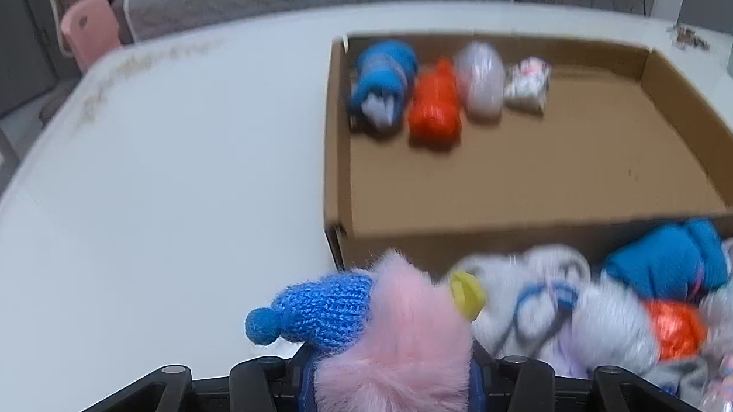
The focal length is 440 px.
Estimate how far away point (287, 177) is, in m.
0.316
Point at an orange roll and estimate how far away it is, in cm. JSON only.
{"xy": [434, 107], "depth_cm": 30.7}
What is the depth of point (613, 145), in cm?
33.0
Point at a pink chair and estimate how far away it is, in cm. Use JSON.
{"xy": [89, 26], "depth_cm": 82.0}
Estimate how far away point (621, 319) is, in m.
0.169
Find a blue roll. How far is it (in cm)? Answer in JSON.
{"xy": [384, 78], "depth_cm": 31.1}
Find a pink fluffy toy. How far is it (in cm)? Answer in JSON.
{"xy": [396, 353], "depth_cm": 12.0}
